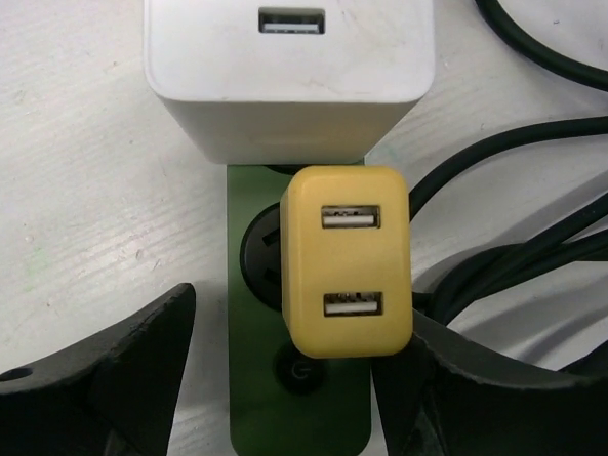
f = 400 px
Seen from the camera, the yellow USB plug at pixel x=348, y=262 lies at a depth of 0.082 metres.
Relative to the camera, the green power strip at pixel x=295, y=426 sits at a depth of 0.123 metres.
The white charger at pixel x=290, y=52 has a depth from the camera of 0.073 metres.
The spot at x=99, y=237 has a depth from the camera of 0.151 metres.
Of the spot at x=491, y=33 and the spot at x=364, y=80, the one with the larger depth is the spot at x=491, y=33.
Of the spot at x=367, y=51 and the spot at x=508, y=22, the lower depth value goes to the spot at x=367, y=51.
